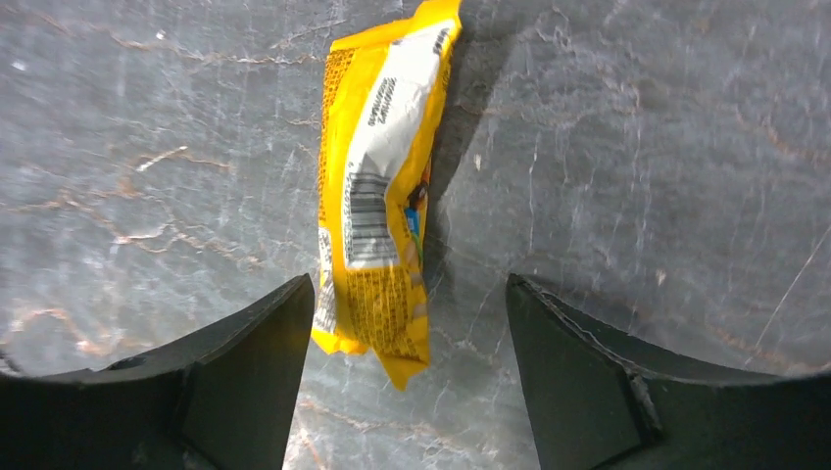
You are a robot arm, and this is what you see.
the yellow candy bag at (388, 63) depth along approach from fingertips - 45mm.
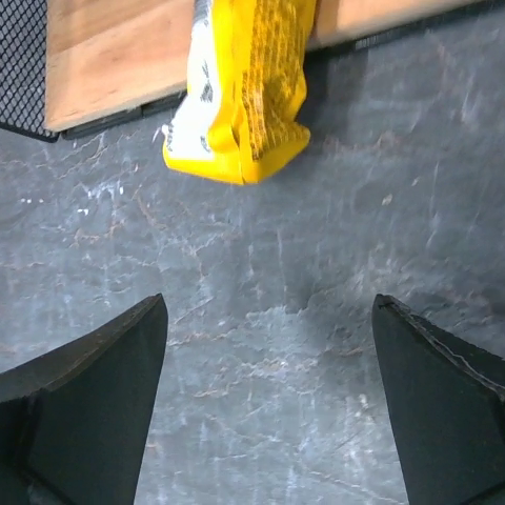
the yellow candy bag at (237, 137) depth along approach from fingertips - 53mm.
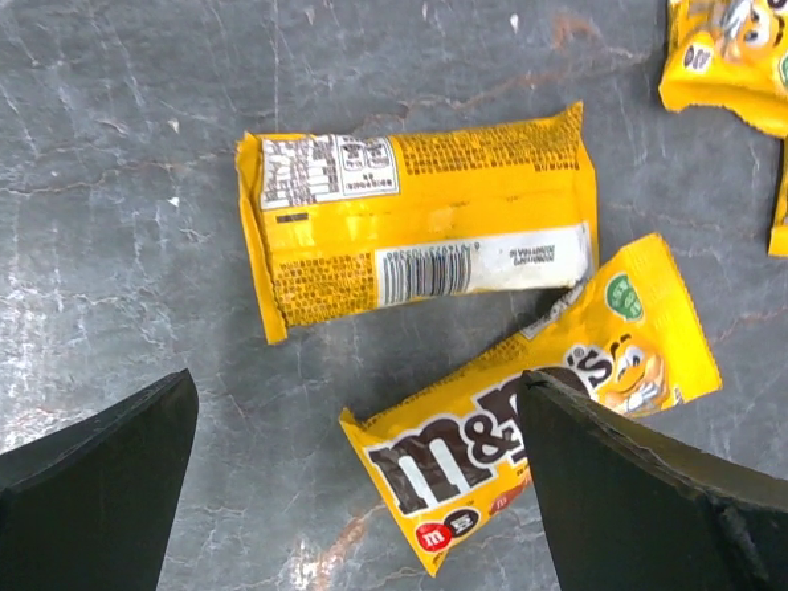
the yellow candy bag at (615, 341) depth along approach from fingertips - 28mm.
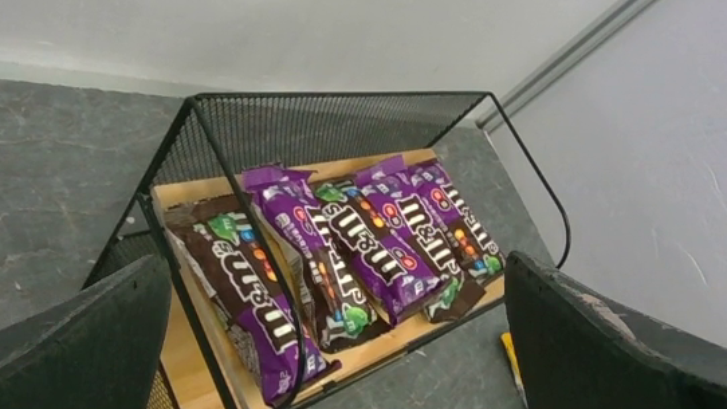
the dark candy bag at (338, 307) depth along approach from fingertips - 93mm.
